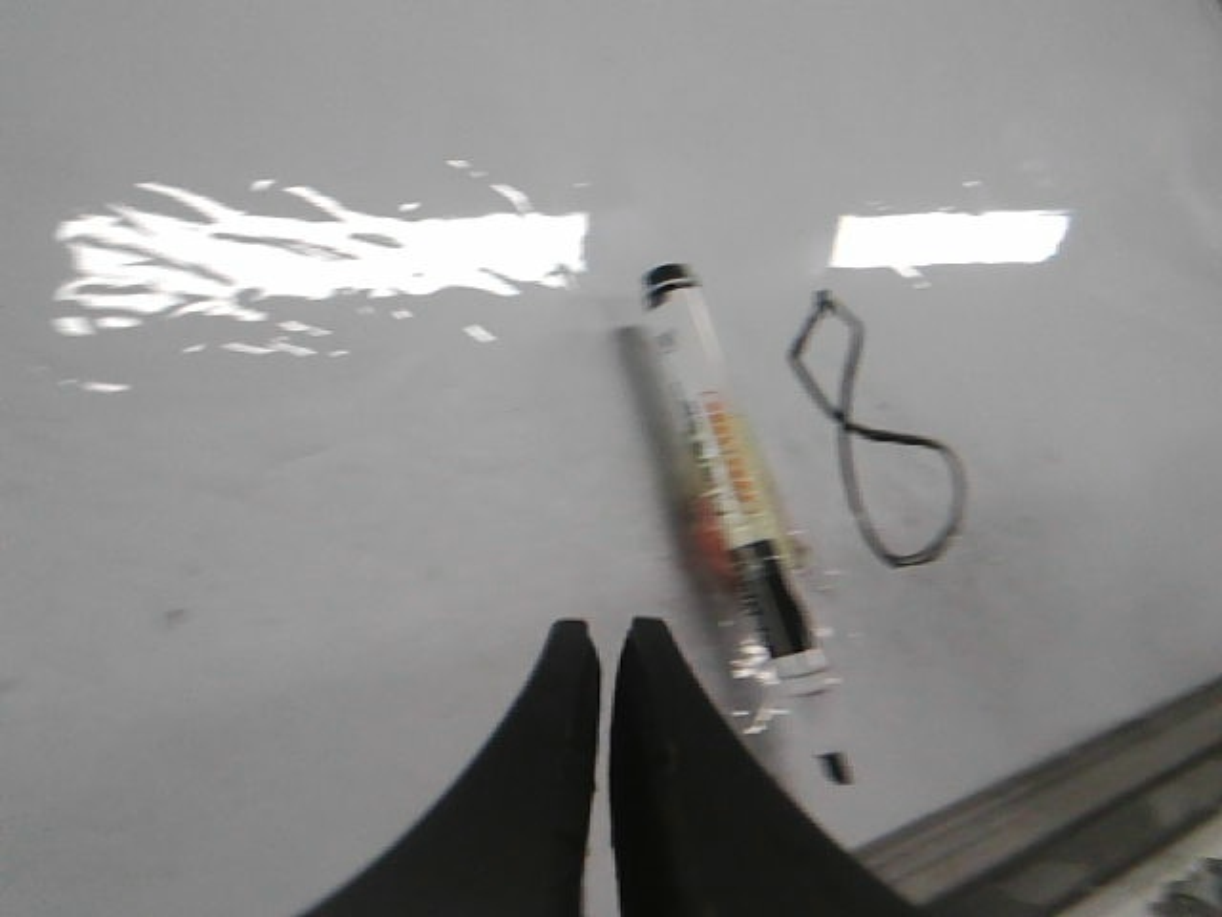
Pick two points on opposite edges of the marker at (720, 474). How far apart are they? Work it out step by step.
Real size ≈ 11.6 cm
Endpoints: (645, 280), (804, 691)
Apparent size = √((804 - 645)² + (691 - 280)²) = 441 px
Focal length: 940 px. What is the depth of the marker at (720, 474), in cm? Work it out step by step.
Distance from the camera = focal length × real size / apparent size = 940 × 11.6 / 441 = 24.7 cm
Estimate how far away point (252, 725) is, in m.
0.193
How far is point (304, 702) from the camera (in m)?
0.199
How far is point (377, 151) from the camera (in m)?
0.252
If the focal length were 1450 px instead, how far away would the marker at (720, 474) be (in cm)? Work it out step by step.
Distance from the camera = focal length × real size / apparent size = 1450 × 11.6 / 441 = 38.1 cm
